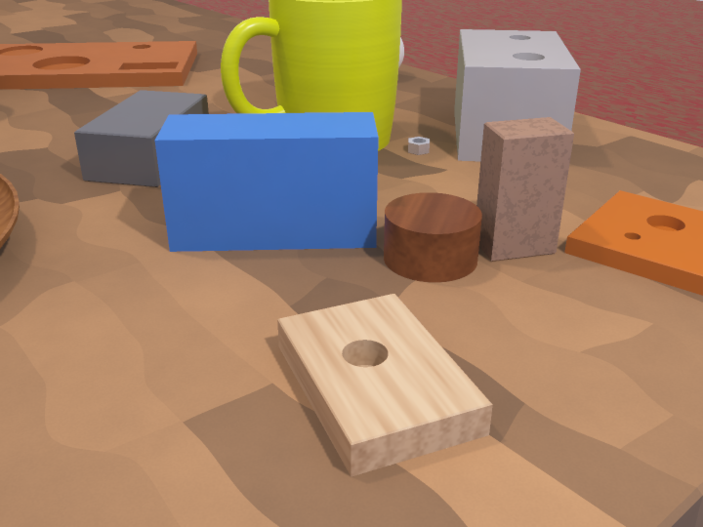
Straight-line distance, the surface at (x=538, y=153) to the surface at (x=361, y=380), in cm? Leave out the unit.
13.5
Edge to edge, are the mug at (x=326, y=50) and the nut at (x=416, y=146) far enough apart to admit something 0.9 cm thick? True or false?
true
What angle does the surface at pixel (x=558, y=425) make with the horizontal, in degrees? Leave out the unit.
0
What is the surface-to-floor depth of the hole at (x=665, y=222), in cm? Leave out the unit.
0.6
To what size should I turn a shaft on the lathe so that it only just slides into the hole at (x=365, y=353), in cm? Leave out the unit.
1.6
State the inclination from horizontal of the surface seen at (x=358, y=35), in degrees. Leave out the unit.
89
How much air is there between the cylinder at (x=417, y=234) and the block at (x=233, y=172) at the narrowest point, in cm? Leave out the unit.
0.5
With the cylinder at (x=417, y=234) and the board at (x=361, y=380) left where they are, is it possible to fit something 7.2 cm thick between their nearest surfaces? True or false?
false
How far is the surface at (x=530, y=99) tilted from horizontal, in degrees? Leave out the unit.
90
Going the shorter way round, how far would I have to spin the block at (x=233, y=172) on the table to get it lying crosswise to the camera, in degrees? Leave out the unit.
2
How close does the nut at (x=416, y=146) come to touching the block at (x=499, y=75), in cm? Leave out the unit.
1.7
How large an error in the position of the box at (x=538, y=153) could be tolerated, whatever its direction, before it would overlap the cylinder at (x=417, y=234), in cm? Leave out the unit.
0.4
